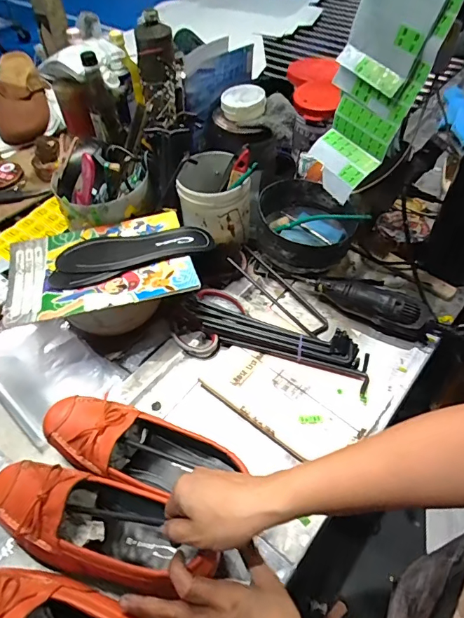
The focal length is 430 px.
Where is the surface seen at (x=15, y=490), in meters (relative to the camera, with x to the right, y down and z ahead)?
(-0.226, 0.190, 0.447)

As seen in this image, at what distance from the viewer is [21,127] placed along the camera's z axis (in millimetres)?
962

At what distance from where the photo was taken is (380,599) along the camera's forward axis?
40.04 inches

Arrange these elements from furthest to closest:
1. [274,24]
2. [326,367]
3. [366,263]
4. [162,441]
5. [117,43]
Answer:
[274,24], [117,43], [366,263], [326,367], [162,441]

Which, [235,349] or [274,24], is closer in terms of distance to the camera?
[235,349]

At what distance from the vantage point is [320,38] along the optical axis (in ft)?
4.437

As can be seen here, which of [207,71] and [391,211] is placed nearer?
[207,71]

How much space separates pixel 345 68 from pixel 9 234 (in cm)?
64.0

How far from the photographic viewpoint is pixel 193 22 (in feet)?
4.642

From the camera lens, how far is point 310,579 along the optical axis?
1035 millimetres

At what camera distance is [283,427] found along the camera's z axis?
524 millimetres

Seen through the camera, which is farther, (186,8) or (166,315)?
(186,8)

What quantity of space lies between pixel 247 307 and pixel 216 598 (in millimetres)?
392

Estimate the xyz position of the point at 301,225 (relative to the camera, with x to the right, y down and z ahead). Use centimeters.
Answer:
(11.9, -14.1, 73.1)

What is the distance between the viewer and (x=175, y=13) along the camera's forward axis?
4.640 feet

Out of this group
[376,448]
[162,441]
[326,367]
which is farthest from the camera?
[326,367]

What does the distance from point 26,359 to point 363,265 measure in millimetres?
544

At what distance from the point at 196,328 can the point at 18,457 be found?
0.920ft

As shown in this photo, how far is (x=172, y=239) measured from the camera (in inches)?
24.91

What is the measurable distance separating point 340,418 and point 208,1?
139.4cm

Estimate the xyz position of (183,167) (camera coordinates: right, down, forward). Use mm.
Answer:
(-76, -225, 683)

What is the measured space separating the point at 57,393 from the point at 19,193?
487mm

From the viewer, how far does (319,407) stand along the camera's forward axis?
0.542m
